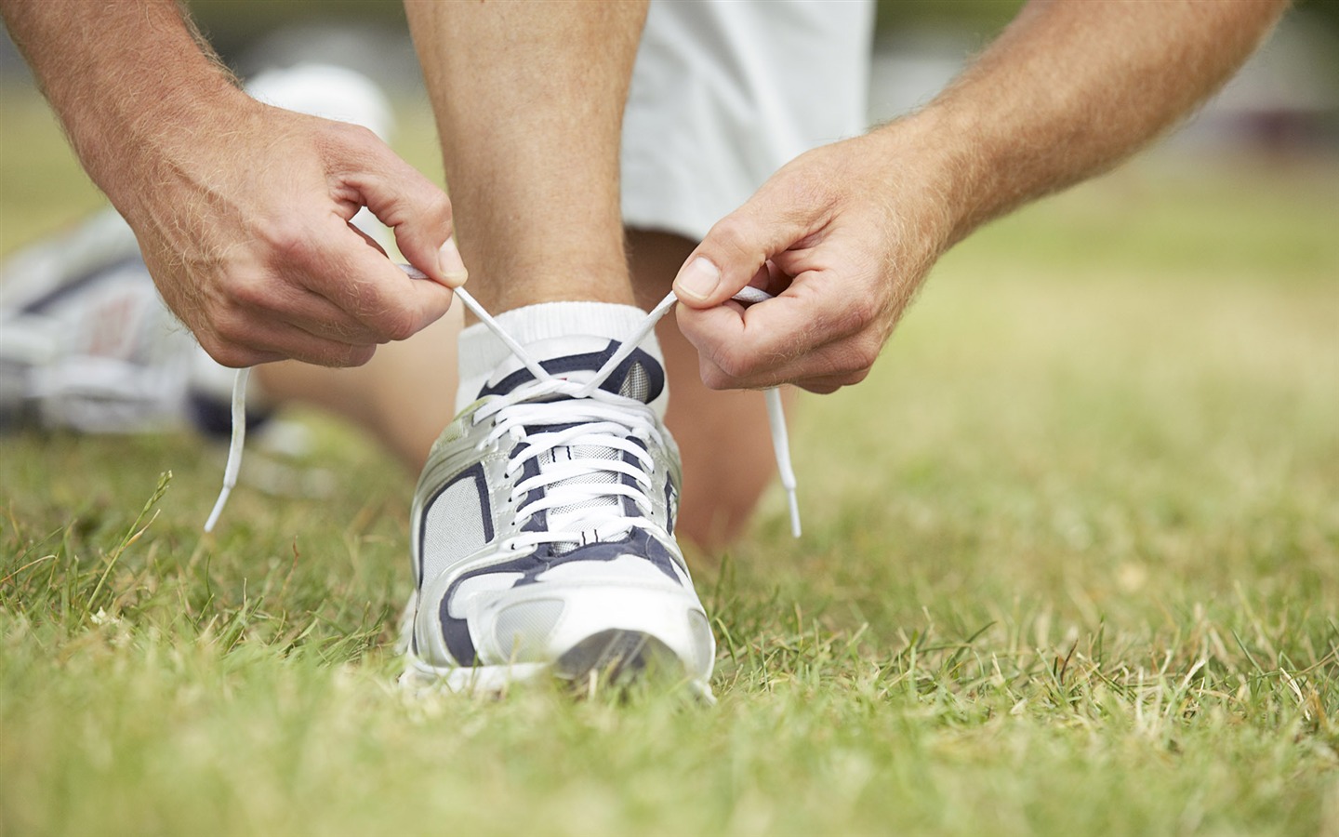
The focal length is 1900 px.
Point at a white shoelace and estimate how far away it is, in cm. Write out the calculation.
Pixel: (590, 430)
Edges: (233, 434), (788, 442)
Apparent size = sqrt((788 - 233)^2 + (442 - 434)^2) = 555 px
Actual size ≈ 21.4 cm
Distance from the camera = focal length * actual size / apparent size = 1900 * 21.4 / 555 = 73.3 cm
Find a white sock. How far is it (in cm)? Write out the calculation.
Pixel: (544, 340)
Edges: (461, 362), (645, 313)
Apparent size = sqrt((645 - 461)^2 + (362 - 313)^2) = 190 px
Actual size ≈ 7.5 cm
Distance from the camera = focal length * actual size / apparent size = 1900 * 7.5 / 190 = 75.0 cm
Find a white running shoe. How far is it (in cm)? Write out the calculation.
Pixel: (554, 530)
Edges: (533, 675), (584, 338)
Apparent size = sqrt((584 - 533)^2 + (675 - 338)^2) = 341 px
Actual size ≈ 12.8 cm
Distance from the camera = focal length * actual size / apparent size = 1900 * 12.8 / 341 = 71.3 cm
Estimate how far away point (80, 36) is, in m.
0.73
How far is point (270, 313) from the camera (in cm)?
69.5
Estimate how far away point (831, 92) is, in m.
1.10
